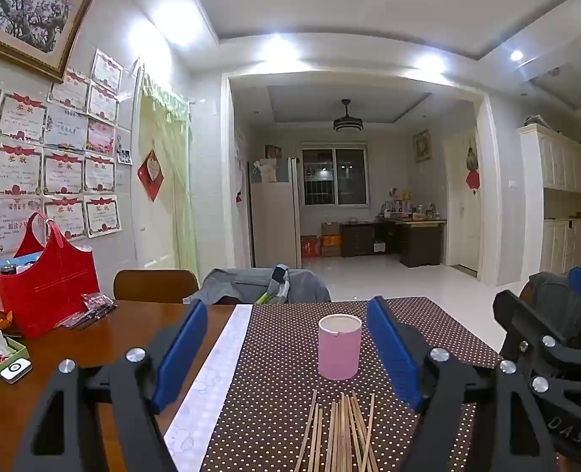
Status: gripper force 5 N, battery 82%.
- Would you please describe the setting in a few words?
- A dining table at home
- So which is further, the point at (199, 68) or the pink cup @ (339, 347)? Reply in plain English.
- The point at (199, 68) is further.
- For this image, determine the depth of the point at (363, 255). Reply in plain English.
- The camera is 4.44 m from the point at (363, 255).
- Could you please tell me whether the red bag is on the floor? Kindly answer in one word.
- No
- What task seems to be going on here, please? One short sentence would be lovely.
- The robot seems to be putting chopsticks into a pink container.
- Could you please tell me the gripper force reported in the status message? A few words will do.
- 5 N
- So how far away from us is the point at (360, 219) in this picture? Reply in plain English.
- It's about 4.56 m away.
